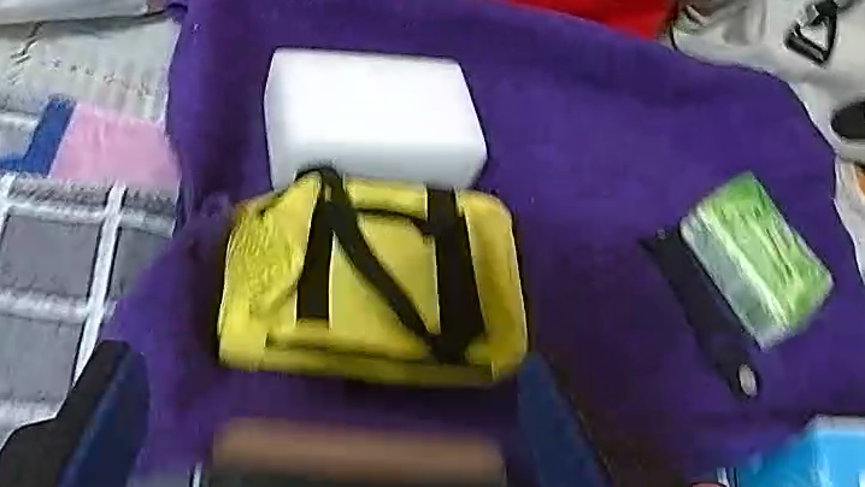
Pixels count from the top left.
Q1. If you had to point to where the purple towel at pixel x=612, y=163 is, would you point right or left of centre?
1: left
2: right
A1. 2

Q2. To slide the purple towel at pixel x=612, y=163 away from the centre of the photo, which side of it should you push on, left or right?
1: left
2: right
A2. 1

